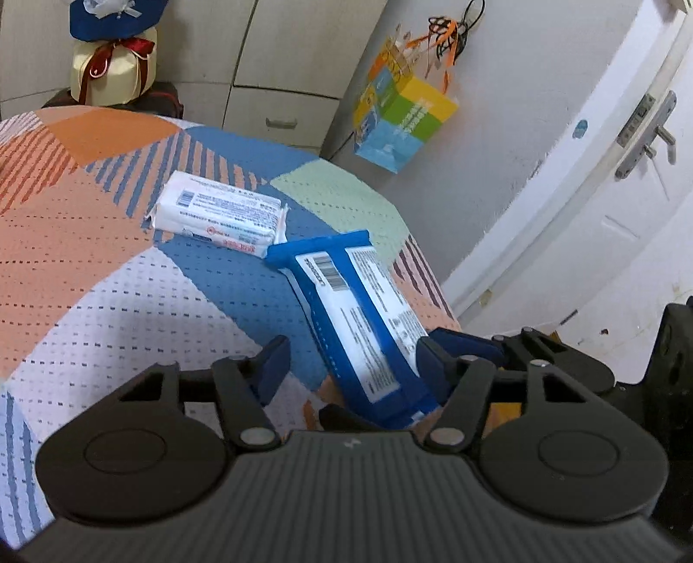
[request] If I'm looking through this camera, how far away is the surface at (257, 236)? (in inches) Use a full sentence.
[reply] The surface at (257, 236) sits 7.4 inches from the camera.
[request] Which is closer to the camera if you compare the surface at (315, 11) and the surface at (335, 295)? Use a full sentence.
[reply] Of the surface at (315, 11) and the surface at (335, 295), the lower depth value goes to the surface at (335, 295).
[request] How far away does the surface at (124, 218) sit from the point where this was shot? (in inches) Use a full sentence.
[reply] The depth of the surface at (124, 218) is 6.7 inches.
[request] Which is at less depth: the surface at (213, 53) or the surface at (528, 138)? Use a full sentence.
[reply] Comparing how far the surface at (213, 53) and the surface at (528, 138) are from the camera, the nearer is the surface at (528, 138).
